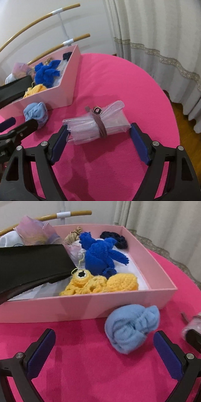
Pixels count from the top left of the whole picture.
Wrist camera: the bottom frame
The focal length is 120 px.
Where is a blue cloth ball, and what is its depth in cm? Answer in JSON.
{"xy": [131, 325], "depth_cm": 11.9}
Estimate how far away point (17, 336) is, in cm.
12.4
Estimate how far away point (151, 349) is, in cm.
13.8
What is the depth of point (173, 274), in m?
0.26
